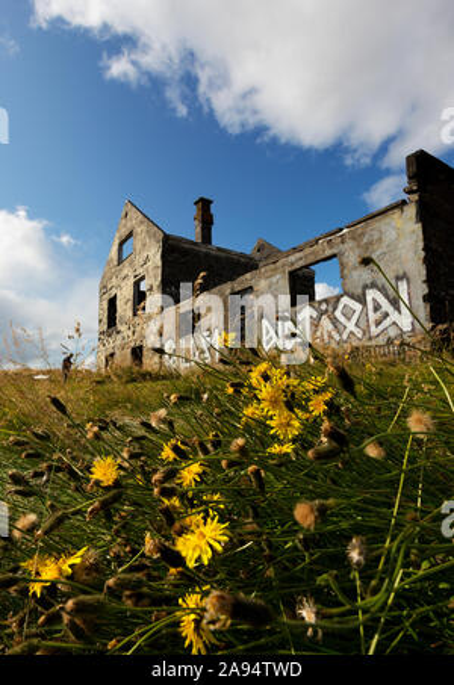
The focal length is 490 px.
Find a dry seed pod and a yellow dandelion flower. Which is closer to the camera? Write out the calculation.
Dry seed pod: at (235, 610), depth ≈ 16.4 cm
Yellow dandelion flower: at (50, 569), depth ≈ 21.0 cm
Comparison: 16.4 < 21.0
Answer: dry seed pod
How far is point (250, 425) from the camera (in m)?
0.279
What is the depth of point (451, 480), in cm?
22.6
